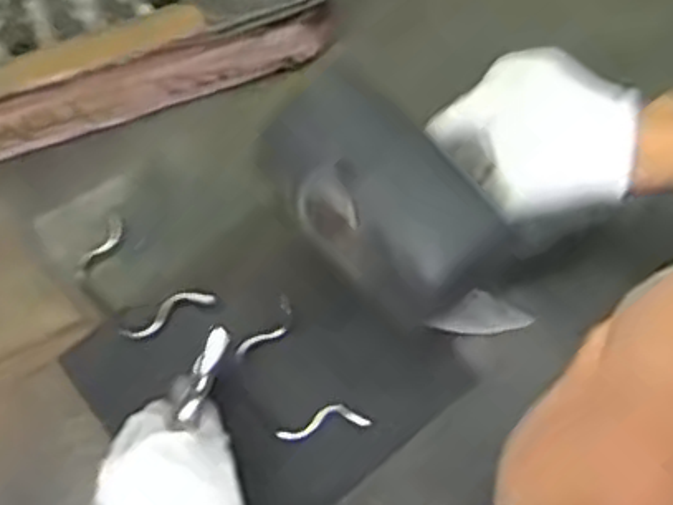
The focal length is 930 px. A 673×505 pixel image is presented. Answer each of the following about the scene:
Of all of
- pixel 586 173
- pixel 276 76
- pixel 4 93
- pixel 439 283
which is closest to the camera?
pixel 439 283

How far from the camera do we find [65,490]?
0.557 metres

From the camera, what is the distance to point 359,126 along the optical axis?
15.96 inches

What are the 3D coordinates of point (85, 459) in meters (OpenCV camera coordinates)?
(-0.155, 0.128, 0.566)

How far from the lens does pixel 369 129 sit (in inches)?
15.96

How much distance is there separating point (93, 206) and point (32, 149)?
59mm

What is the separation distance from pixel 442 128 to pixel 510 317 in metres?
0.176

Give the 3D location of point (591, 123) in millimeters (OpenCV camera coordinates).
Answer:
(127, -64, 476)

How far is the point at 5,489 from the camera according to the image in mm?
565

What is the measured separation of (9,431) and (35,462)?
0.097 ft

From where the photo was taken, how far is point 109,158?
25.04 inches

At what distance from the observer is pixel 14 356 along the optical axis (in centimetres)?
60.1

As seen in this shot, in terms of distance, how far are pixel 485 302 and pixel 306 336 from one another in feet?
0.391

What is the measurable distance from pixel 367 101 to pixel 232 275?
0.773 feet

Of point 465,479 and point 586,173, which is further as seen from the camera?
point 465,479

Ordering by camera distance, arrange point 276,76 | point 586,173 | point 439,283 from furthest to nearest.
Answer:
point 276,76, point 586,173, point 439,283

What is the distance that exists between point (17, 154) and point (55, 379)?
0.158 meters

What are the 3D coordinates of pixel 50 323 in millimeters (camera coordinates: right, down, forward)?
(-188, 47, 605)

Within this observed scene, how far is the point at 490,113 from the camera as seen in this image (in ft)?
1.570

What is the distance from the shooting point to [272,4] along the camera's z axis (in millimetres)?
587

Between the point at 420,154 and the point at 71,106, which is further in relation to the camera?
the point at 71,106

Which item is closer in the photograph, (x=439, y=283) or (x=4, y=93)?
(x=439, y=283)

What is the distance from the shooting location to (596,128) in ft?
1.559
